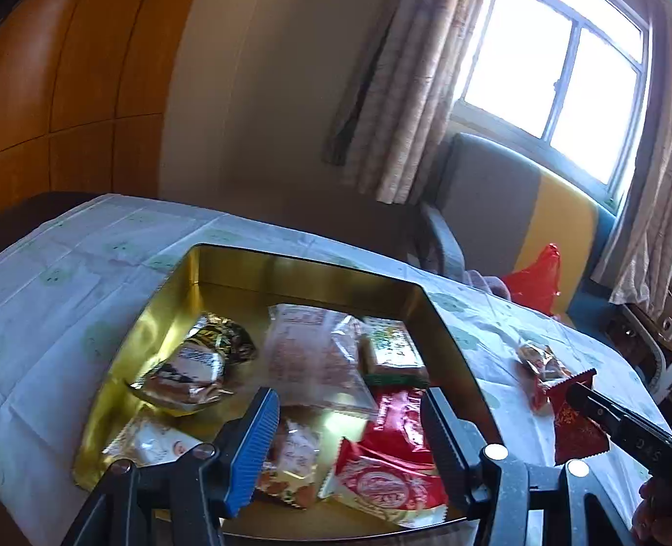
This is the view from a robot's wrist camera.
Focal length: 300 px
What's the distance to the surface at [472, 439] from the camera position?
7.4 cm
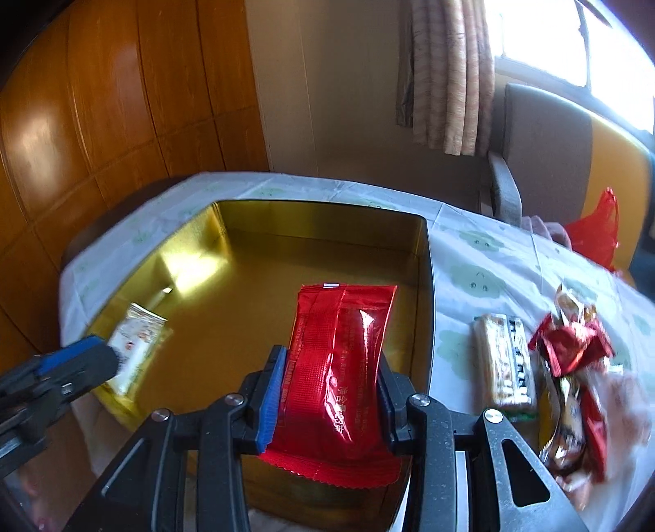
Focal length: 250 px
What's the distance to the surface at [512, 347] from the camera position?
16.2 cm
